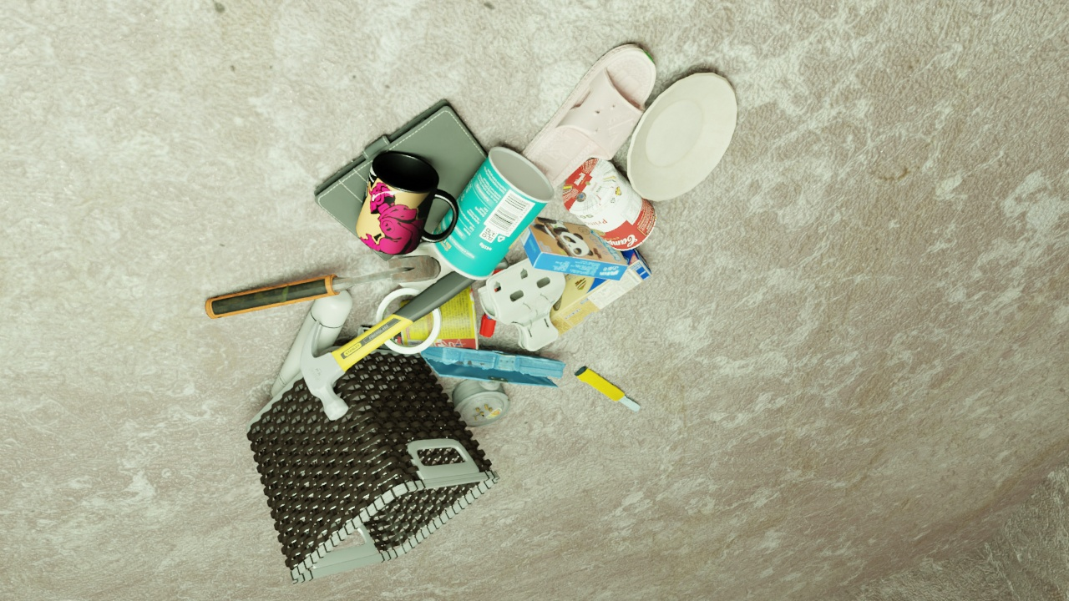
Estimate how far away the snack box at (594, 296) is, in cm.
122.5
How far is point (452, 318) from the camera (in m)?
1.104
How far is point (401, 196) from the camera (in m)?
0.907
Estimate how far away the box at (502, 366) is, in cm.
126.2
